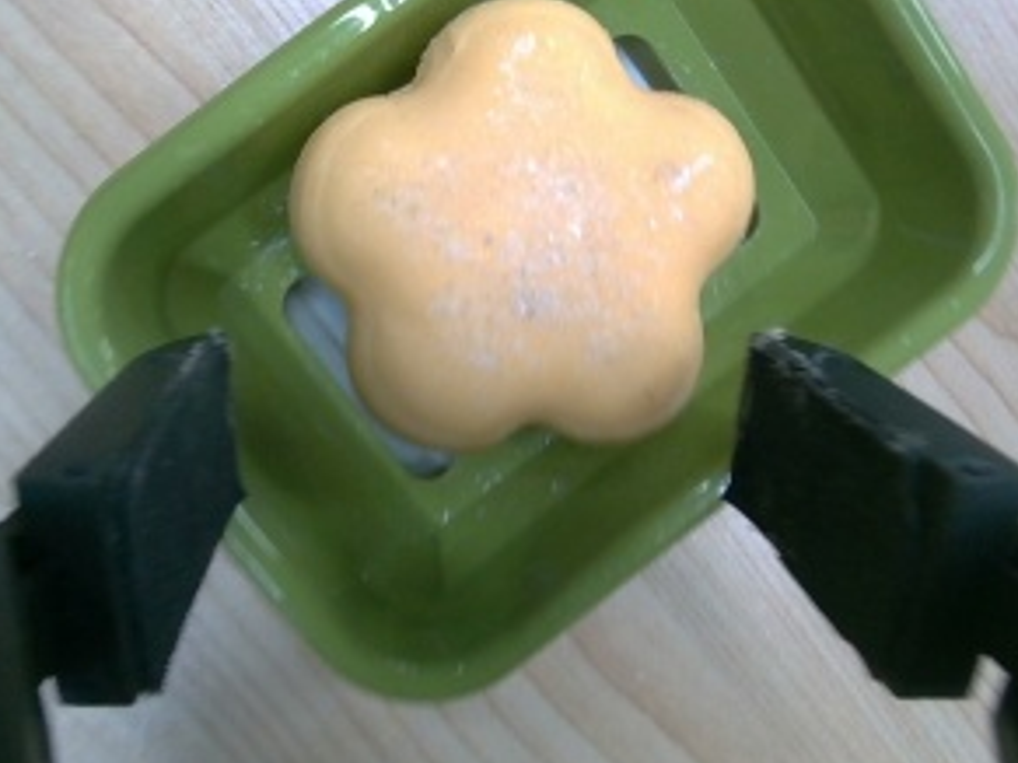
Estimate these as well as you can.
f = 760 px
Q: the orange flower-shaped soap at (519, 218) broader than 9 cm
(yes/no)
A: No.
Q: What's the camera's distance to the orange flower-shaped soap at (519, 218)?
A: 7.9 cm.
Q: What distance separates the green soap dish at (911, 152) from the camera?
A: 11.3 cm.
